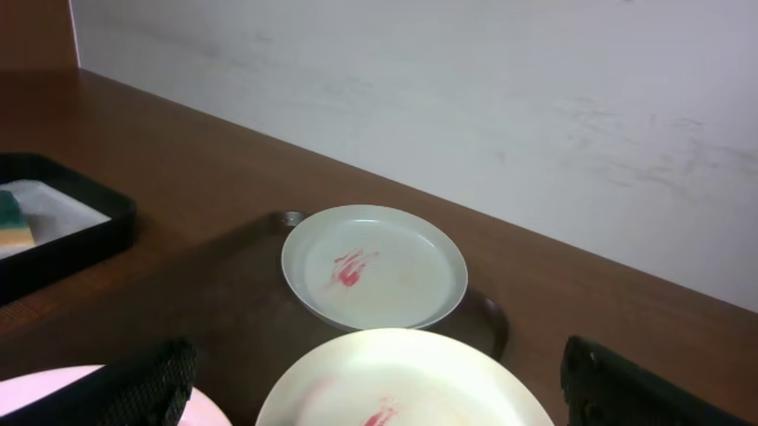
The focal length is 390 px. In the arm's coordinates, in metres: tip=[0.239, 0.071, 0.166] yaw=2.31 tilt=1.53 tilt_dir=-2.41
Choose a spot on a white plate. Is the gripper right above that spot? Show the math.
White plate: at (409, 385)
Going straight down, the gripper lands: below the image
Offset right in the image ≈ 0.061 m
Offset up in the image ≈ 0.140 m
Image right, in the arm's axes = (cos(yaw), sin(yaw)) = (cos(2.31), sin(2.31)) = (-0.674, 0.739)
Image up, in the arm's axes = (-sin(yaw), cos(yaw)) = (-0.739, -0.674)
Move = offset right * image right + offset up * image up = 0.061 * (-0.674, 0.739) + 0.140 * (-0.739, -0.674) = (-0.145, -0.049) m
Goal = tip + move = (0.239, 0.071) + (-0.145, -0.049) = (0.094, 0.022) m
Distance to move = sqrt((-0.145)^2 + (-0.049)^2) = 0.153 m
Lined up (within 0.02 m)? 0.153 >= 0.02, so no
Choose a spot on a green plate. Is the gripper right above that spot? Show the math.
Green plate: at (374, 265)
Going straight down, the gripper lands: below the image
Offset right in the image ≈ 0.031 m
Offset up in the image ≈ 0.290 m
Image right, in the arm's axes = (cos(yaw), sin(yaw)) = (cos(2.31), sin(2.31)) = (-0.674, 0.739)
Image up, in the arm's axes = (-sin(yaw), cos(yaw)) = (-0.739, -0.674)
Move = offset right * image right + offset up * image up = 0.031 * (-0.674, 0.739) + 0.290 * (-0.739, -0.674) = (-0.235, -0.173) m
Goal = tip + move = (0.239, 0.071) + (-0.235, -0.173) = (0.004, -0.102) m
Distance to move = sqrt((-0.235)^2 + (-0.173)^2) = 0.292 m
Lined up (within 0.02 m)? 0.292 >= 0.02, so no
